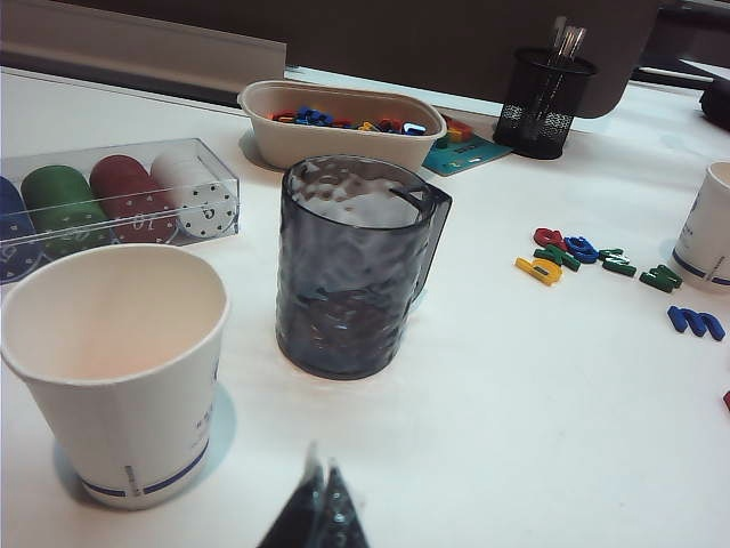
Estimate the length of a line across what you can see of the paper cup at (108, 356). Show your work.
True span ≈ 9.8 cm
Endpoints: (90, 495), (123, 246)
Span in pixels = sqrt((123 - 90)^2 + (495 - 246)^2) = 251 px
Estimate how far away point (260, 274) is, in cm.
34.3
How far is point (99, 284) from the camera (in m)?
0.205
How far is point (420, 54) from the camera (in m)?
0.644
